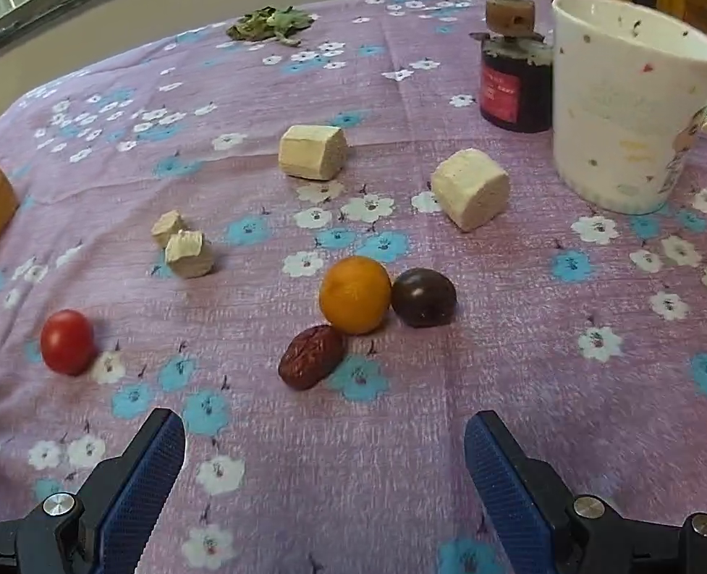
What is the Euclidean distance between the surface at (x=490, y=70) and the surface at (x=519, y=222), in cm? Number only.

11.7

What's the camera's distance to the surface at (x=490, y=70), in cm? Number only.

26.3

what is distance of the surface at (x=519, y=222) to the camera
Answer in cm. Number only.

22.4

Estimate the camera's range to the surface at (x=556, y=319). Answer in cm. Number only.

18.3

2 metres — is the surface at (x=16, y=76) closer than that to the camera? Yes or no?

yes

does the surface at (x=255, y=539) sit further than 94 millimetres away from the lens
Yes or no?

yes

